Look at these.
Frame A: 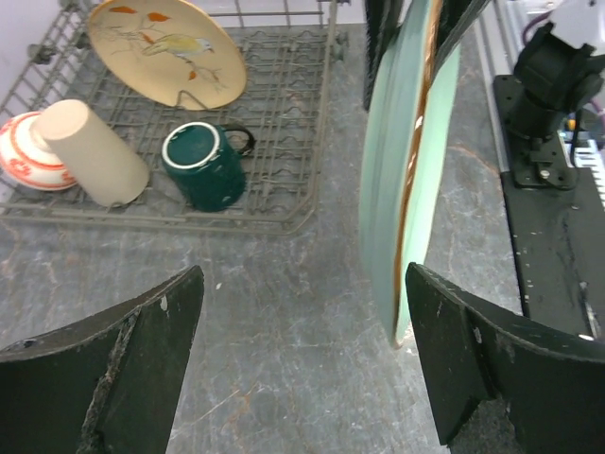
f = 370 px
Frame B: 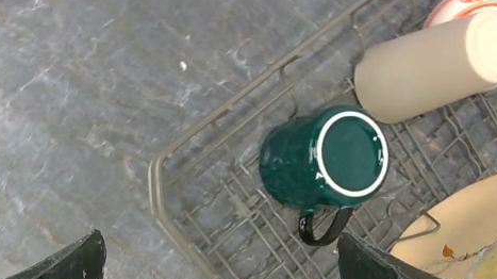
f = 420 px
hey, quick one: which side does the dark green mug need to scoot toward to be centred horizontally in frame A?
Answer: Right
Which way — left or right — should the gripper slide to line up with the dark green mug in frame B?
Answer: Right
